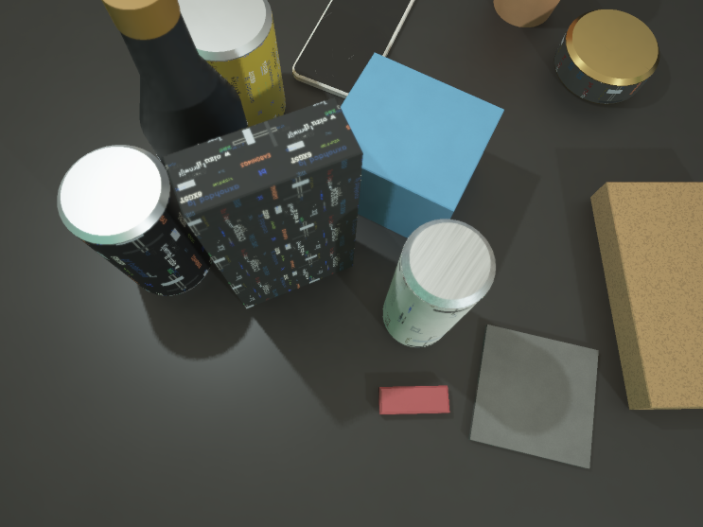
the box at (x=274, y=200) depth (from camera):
262 millimeters
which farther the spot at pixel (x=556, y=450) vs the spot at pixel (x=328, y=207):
the spot at pixel (x=556, y=450)
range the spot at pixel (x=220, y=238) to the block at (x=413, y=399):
193 millimeters
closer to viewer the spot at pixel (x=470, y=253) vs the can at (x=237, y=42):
the spot at pixel (x=470, y=253)
